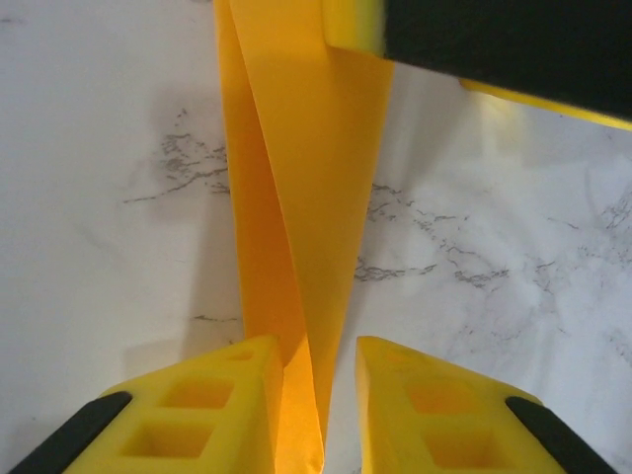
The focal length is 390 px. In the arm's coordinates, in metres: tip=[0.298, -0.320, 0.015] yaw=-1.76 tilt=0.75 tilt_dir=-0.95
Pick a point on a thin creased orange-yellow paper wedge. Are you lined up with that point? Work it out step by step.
Thin creased orange-yellow paper wedge: pixel (306, 101)
Where the gripper would land if lowered straight down: (315, 354)
Error right in the image ≈ -0.006 m
Error up in the image ≈ 0.060 m
Image right, in the arm's axes = (cos(yaw), sin(yaw)) = (cos(-1.76), sin(-1.76)) = (-0.188, -0.982)
Image up, in the arm's axes = (-sin(yaw), cos(yaw)) = (0.982, -0.188)
Move = error right × image right + error up × image up = -0.006 × (-0.188, -0.982) + 0.060 × (0.982, -0.188) = (0.060, -0.005) m
Target = tip + move = (0.298, -0.320) + (0.060, -0.005) = (0.358, -0.325) m
Length of the move = √(0.060² + (-0.005)²) = 0.060 m
Lined up (within 0.02 m)? 0.060 ≥ 0.02, so no
